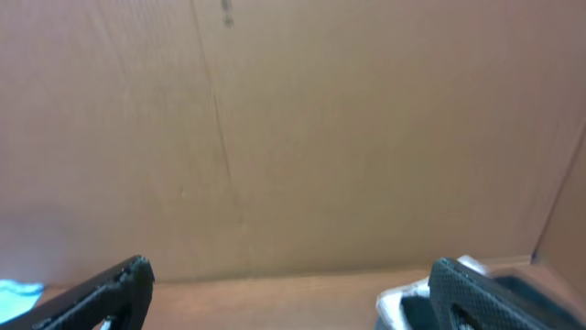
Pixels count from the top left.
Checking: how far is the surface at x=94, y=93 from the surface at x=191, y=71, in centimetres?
Around 17.0 cm.

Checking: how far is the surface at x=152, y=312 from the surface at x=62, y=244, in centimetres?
Around 25.0 cm.

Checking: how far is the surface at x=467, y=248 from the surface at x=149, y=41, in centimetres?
Around 77.6 cm.

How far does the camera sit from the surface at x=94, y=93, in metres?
0.493 m, roughly.

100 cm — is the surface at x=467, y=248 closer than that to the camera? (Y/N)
Y

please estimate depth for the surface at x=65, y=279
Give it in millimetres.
I'd say 704 mm.

